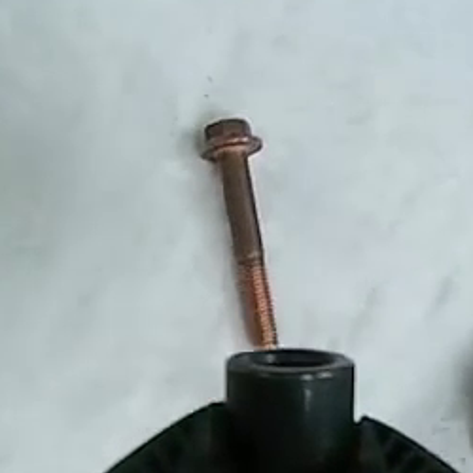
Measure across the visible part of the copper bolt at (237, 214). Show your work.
Real size ≈ 7.2 cm
Opposite edges: (229, 119), (248, 339)
Size in the image = √((248 − 229)² + (339 − 119)²) = 221 px
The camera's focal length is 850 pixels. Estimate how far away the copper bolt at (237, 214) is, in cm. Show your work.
Depth = focal length × real size / size in the image = 850 × 7.2 / 221 = 27.7 cm
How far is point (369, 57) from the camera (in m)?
0.317
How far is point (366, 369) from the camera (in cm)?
28.4
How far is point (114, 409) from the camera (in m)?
0.254
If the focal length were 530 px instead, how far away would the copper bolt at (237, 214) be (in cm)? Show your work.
Depth = focal length × real size / size in the image = 530 × 7.2 / 221 = 17.3 cm
